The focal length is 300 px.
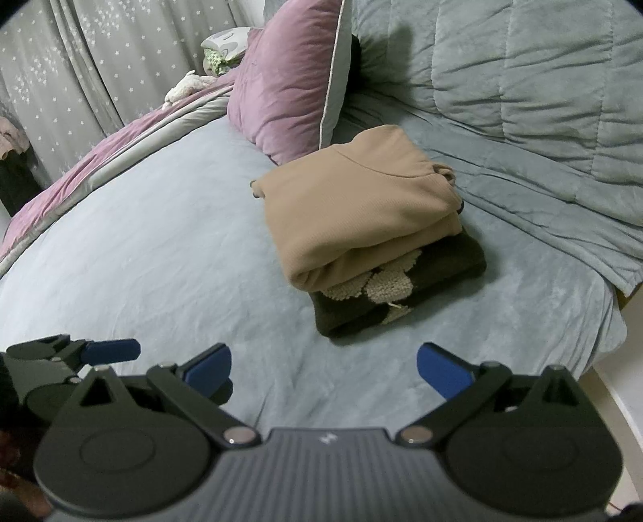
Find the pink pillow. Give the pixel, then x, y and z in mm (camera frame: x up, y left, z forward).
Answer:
(293, 76), at (314, 54, 390)

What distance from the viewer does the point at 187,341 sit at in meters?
0.348

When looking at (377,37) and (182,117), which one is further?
(182,117)

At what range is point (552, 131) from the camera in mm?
224

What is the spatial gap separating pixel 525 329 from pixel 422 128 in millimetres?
356

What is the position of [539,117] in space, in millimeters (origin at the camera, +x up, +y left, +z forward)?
(176, -232, 231)

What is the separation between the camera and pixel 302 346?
0.308 meters

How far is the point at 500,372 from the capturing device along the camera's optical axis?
0.245ft

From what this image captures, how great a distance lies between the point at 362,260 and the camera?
10.18 inches

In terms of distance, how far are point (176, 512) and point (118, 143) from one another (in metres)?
1.320

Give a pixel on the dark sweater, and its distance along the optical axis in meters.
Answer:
[438, 277], 0.267 meters

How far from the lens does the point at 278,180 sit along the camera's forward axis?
1.043 ft

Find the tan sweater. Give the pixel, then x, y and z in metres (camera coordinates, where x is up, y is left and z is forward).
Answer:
[357, 213], at (0.052, -0.025, 0.241)

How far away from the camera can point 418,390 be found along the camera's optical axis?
25.0cm

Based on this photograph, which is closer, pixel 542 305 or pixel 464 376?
pixel 464 376

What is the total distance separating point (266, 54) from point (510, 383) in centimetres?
57.1

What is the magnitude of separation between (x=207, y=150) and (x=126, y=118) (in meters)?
1.841

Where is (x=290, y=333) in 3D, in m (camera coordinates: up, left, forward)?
(-0.062, 0.041, 0.320)

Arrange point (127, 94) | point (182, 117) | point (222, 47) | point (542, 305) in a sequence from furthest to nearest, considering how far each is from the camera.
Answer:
1. point (127, 94)
2. point (222, 47)
3. point (182, 117)
4. point (542, 305)

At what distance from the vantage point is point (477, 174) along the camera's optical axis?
0.357 metres
